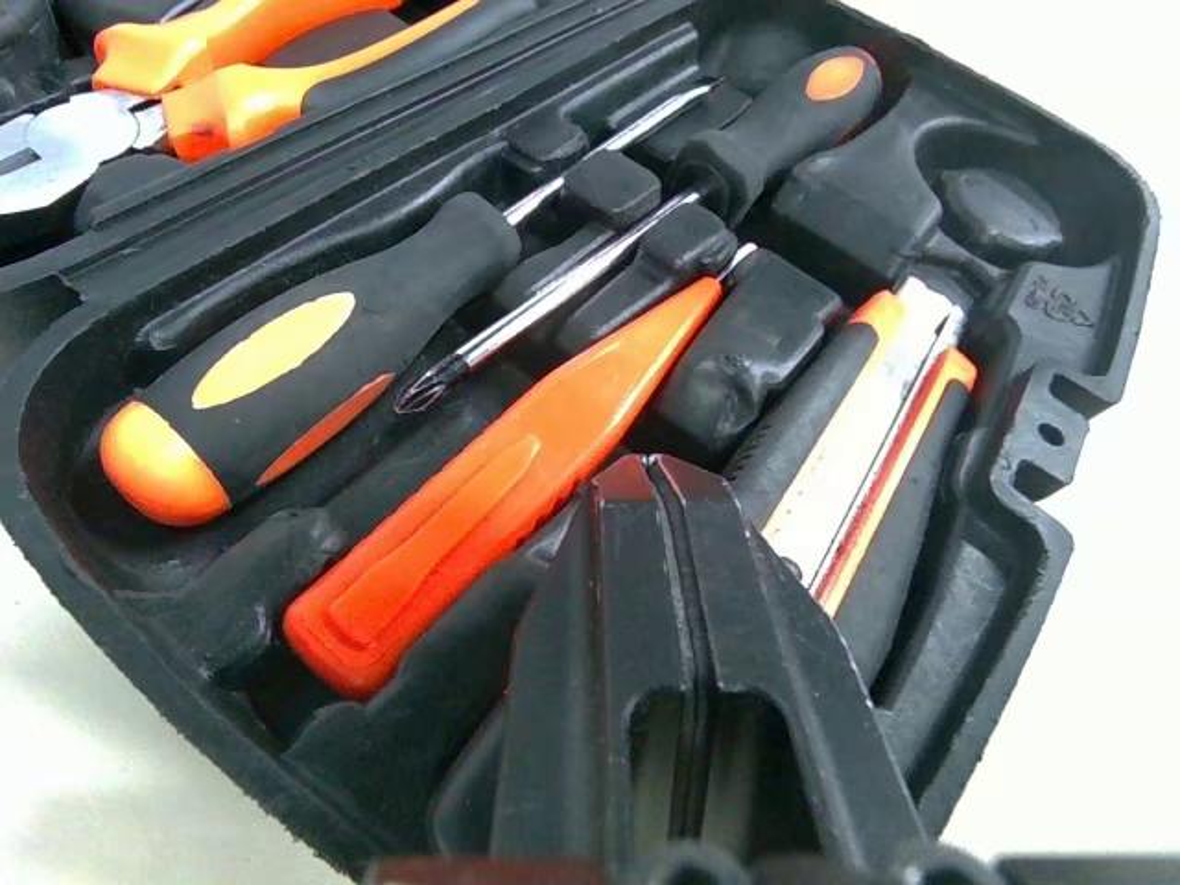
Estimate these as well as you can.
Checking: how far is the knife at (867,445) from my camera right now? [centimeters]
13

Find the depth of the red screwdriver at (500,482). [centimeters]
11

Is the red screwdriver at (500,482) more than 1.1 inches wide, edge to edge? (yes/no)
No.

